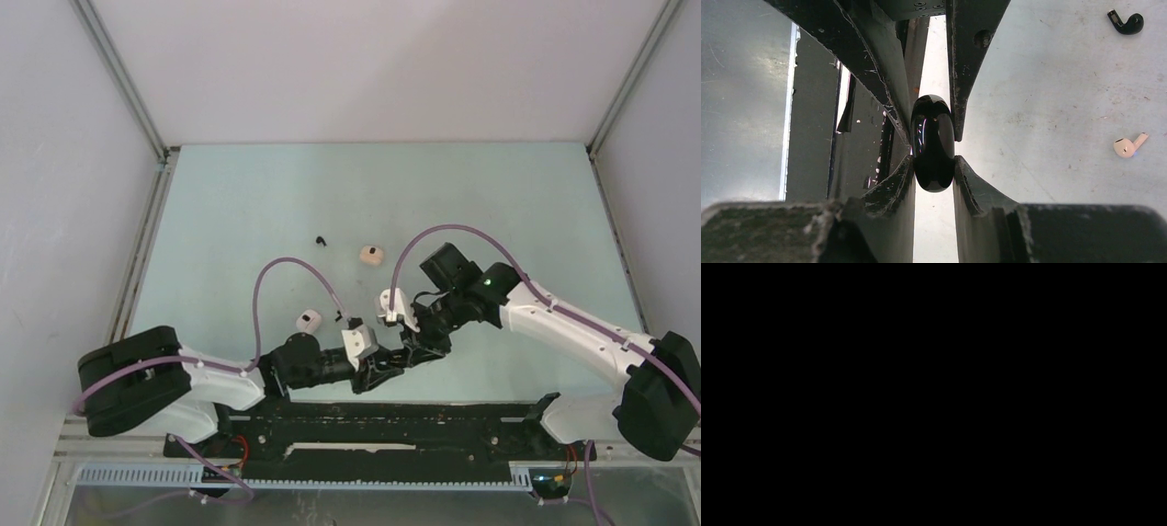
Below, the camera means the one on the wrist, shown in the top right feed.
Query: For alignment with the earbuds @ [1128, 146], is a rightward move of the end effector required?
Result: yep
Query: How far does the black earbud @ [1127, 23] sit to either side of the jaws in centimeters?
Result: right by 17.2
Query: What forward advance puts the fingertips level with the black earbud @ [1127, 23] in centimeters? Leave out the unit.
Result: 12.8
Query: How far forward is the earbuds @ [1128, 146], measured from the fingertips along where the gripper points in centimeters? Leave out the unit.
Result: 4.6
